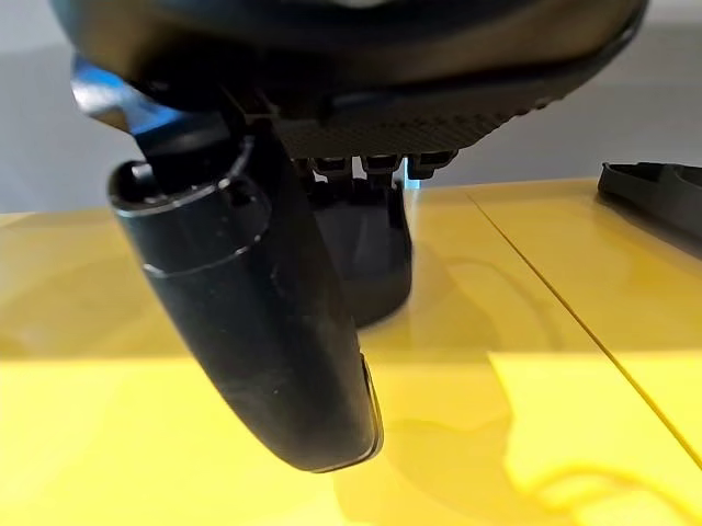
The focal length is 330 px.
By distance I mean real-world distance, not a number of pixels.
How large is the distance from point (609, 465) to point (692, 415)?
0.165 ft

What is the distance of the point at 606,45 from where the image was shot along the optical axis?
5.5cm

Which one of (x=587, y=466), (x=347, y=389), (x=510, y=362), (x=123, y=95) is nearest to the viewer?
(x=123, y=95)

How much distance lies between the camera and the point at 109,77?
0.171ft

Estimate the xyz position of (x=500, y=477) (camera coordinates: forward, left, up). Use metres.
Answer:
(0.122, -0.055, -0.074)

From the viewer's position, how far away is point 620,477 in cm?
11.8

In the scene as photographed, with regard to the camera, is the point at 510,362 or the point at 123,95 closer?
the point at 123,95

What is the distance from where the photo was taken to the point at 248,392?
0.065 meters

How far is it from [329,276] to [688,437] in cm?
16.3

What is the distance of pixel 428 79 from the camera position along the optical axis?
58 millimetres

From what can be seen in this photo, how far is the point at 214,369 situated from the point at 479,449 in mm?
115

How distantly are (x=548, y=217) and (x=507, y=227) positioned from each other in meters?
0.054

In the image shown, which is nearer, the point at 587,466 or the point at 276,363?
the point at 276,363

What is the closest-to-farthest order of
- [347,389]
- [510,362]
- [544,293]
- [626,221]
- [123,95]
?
[123,95]
[347,389]
[510,362]
[544,293]
[626,221]

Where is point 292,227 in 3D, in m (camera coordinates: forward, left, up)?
(0.059, 0.011, 0.008)

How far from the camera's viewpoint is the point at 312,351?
0.065 meters

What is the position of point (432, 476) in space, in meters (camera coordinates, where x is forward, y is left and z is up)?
(0.124, -0.030, -0.075)

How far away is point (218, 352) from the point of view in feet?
0.202

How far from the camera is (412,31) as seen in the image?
0.164ft

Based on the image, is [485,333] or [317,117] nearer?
[317,117]

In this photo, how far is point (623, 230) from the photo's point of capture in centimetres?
31.0

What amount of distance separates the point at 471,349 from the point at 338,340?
5.27 inches

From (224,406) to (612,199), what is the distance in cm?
44.9
